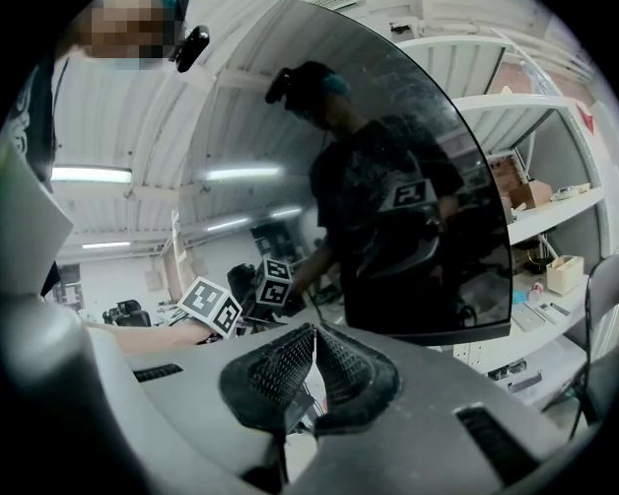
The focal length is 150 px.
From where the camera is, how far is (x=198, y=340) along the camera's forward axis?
20.3 cm

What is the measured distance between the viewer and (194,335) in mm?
195

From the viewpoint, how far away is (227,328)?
211mm

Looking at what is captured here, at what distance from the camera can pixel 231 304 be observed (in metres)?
0.227

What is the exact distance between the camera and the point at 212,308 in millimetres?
190

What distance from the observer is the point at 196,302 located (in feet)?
0.621

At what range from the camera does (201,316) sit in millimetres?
179

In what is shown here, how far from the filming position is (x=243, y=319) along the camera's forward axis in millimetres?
344

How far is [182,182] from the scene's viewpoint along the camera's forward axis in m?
2.063

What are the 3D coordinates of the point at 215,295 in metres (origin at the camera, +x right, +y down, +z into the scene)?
(-0.148, 0.074, 0.208)
